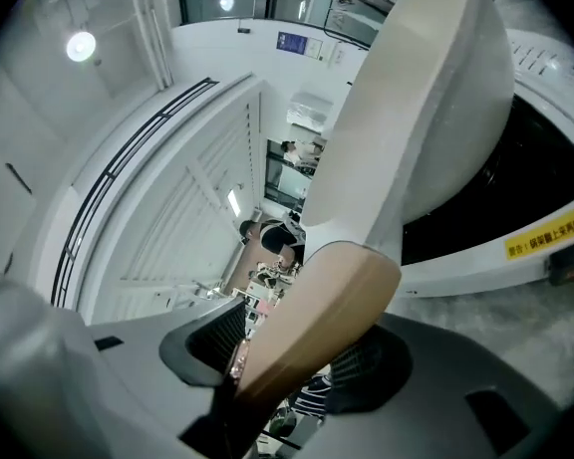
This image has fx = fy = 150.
[request] Estimate depth: the surface at <163, 285>. Report lengths in feet. Round it. Format: JSON
[reply] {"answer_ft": 8}
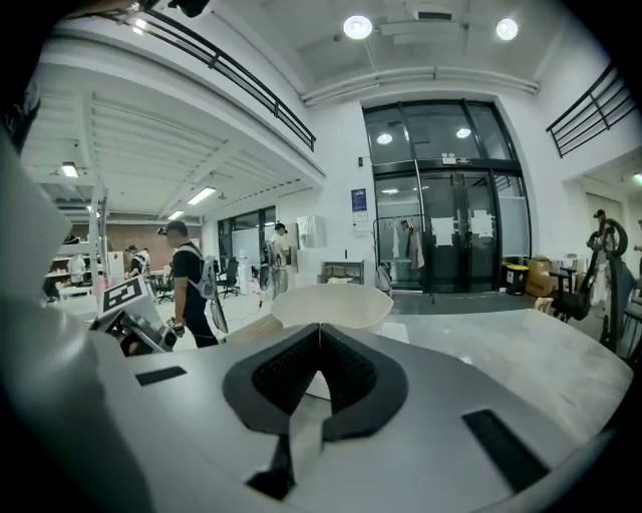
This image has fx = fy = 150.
[request] Estimate depth: the surface at <315, 197>. Report lengths in feet. Round it. Format: JSON
[reply] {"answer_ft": 10}
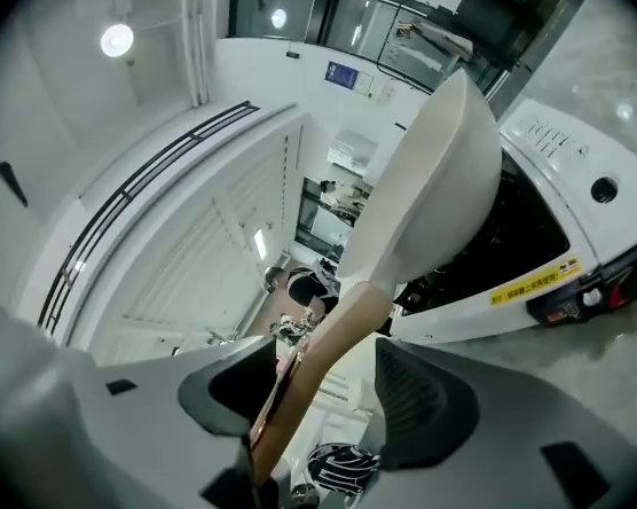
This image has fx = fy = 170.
[request] Estimate depth: the surface at <306, 206>. Report lengths in feet. Round it. Format: JSON
[reply] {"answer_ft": 16}
